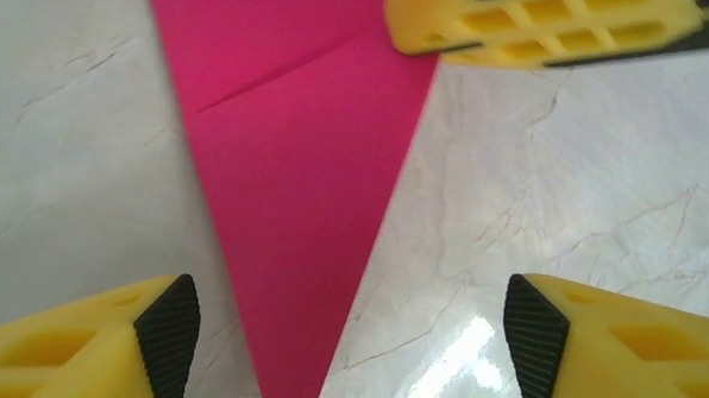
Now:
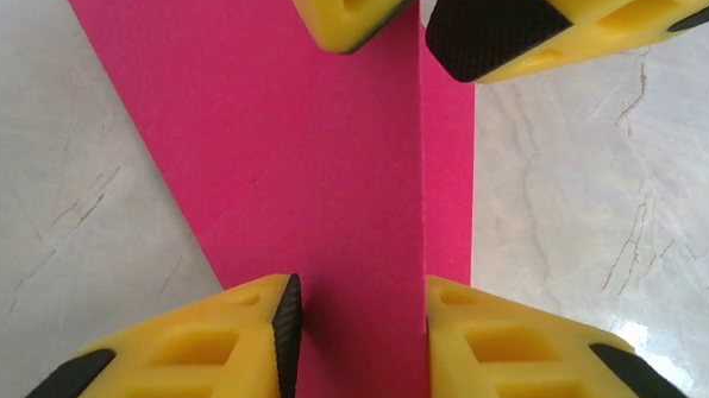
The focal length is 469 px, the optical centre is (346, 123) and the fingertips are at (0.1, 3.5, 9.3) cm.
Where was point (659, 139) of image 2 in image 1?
[550, 149]
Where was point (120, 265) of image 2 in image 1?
[117, 114]
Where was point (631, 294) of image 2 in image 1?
[495, 249]
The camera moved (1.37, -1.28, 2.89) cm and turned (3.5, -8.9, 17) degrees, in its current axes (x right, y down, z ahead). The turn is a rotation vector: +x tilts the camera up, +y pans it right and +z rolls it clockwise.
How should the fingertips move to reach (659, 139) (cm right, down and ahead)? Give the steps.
In image 1: (550, 149)
Lens distortion: small
With the camera's turn undone = (550, 149) rotated by (-3.5, 8.9, -17) degrees = (646, 103)
Disparity in y = 103 - 139 = -36 px
Pixels from centre = 103 - 123 = -20 px
Depth = (focal length * move down - pixels from centre * move ahead) / disparity = (469 * (-1.28) - (-20) * 2.89) / (-36) = (-600.32 - (-57.8)) / (-36) = -542.52 / (-36) = 15.1 cm
Right of the camera = (x - centre x) * depth / focal length = (659 - 346) * 15.1 / 469 = 10.1 cm
Down from the camera = (y - centre y) * depth / focal length = (139 - 123) * 15.1 / 469 = 0.5 cm
From the fingertips = (right, down, depth) - fingertips = (10.1, 0.5, 15.1) - (0.1, 3.5, 9.3) = (10.0, -3.0, 5.8) cm
Is that point where the fingertips would close? no
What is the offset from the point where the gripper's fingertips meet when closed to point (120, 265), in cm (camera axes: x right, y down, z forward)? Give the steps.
In image 1: (117, 114)
Lens distortion: small
With the camera's turn undone = (117, 114) rotated by (-3.5, 8.9, -17) degrees = (211, 195)
Disparity in x = 211 - 120 = 91 px
Pixels from centre = 211 - 346 = -135 px
Depth = (focal length * move right - pixels from centre * move ahead) / disparity = (469 * 1.37 - (-135) * 2.89) / 91 = (642.53 - (-390.15)) / 91 = 1032.68 / 91 = 11.3 cm
Right of the camera = (x - centre x) * depth / focal length = (120 - 346) * 11.3 / 469 = -5.4 cm
Down from the camera = (y - centre y) * depth / focal length = (265 - 123) * 11.3 / 469 = 3.4 cm
From the fingertips = (right, down, depth) - fingertips = (-5.4, 3.4, 11.3) - (0.1, 3.5, 9.3) = (-5.5, -0.1, 2.0) cm
Is that point where the fingertips would close? no
